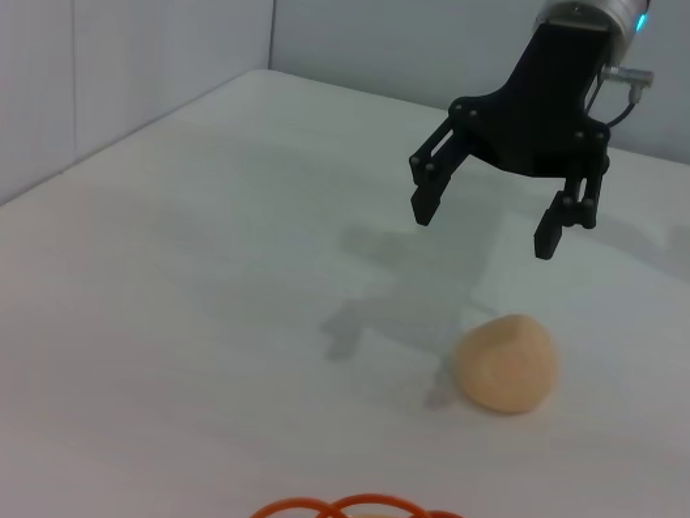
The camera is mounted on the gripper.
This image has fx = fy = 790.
Prompt: Teleop here, how wide is the pastry so I can set the jaws? (Unit: inches)
Response: Around 2.4 inches

